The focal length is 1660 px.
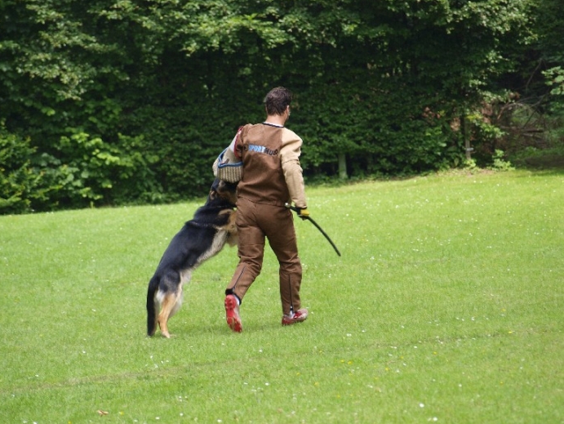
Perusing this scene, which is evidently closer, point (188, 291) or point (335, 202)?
point (188, 291)

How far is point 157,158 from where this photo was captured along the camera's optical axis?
41.1m

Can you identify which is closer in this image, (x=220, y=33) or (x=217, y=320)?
(x=217, y=320)

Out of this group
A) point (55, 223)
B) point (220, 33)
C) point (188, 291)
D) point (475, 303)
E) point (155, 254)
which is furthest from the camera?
point (220, 33)

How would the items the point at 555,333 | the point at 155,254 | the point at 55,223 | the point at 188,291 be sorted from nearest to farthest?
the point at 555,333, the point at 188,291, the point at 155,254, the point at 55,223

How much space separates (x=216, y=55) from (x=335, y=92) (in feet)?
10.3

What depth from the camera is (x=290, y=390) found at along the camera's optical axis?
38.1ft

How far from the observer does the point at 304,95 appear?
41909 mm

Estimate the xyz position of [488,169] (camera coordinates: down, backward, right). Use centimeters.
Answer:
(-107, -4196, 523)

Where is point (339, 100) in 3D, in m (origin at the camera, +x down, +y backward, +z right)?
(-2.81, -41.91, 1.46)

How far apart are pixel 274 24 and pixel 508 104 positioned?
730 cm

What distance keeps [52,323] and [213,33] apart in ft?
67.6

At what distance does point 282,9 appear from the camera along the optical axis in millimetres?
40569

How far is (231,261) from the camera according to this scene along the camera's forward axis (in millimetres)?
24735

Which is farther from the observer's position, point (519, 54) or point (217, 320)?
point (519, 54)

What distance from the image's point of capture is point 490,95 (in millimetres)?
41617

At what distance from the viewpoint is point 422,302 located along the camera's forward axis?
17324mm

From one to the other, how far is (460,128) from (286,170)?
91.4 ft

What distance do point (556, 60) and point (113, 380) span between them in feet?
101

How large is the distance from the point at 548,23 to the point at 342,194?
306 inches

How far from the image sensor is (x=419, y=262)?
21933 mm

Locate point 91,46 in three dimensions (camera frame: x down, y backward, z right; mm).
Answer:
(-3870, -38733, -4442)

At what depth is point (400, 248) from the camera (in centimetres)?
2393
